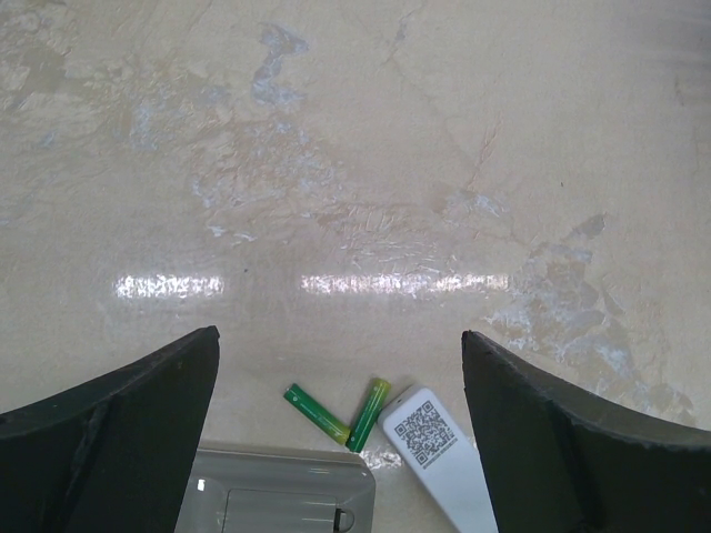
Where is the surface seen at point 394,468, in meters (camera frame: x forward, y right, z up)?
(0.254, 0.019, -0.117)

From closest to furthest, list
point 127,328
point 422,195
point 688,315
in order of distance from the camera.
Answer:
point 127,328, point 422,195, point 688,315

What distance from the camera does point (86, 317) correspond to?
23.7 cm

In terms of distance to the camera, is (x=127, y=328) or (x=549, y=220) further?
(x=549, y=220)

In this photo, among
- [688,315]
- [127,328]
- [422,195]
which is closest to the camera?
[127,328]

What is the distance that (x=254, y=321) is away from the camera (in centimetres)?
25.3

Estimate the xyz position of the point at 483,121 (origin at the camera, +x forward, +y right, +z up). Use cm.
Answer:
(29.8, 8.4, 10.3)

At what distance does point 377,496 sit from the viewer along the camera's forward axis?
250mm

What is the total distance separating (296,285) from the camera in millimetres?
260

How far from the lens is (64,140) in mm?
249

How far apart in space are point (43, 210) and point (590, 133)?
0.359 metres

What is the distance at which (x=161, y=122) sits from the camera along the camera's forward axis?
26.0 cm

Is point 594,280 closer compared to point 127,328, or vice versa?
point 127,328

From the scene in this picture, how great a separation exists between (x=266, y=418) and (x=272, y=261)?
90mm

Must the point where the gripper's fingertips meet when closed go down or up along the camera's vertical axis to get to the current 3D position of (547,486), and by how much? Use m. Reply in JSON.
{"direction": "down", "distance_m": 0.017}

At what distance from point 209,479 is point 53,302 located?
0.129 m

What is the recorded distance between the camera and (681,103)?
330mm

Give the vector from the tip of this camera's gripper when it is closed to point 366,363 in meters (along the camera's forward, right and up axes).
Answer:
(0.112, 0.010, -0.032)

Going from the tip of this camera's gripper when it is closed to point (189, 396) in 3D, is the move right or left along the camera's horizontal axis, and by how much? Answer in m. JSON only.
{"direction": "left", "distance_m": 0.041}

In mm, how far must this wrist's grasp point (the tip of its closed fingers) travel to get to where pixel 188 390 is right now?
50

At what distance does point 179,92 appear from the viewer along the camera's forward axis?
0.869 feet

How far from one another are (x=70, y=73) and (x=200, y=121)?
3.13 inches

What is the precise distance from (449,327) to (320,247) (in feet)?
0.311

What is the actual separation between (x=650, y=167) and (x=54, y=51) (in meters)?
0.405

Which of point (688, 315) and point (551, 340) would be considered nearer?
point (551, 340)

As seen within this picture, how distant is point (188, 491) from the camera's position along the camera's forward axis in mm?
214

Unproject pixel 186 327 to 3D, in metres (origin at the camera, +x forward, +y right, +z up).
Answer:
(0.246, -0.100, -0.032)
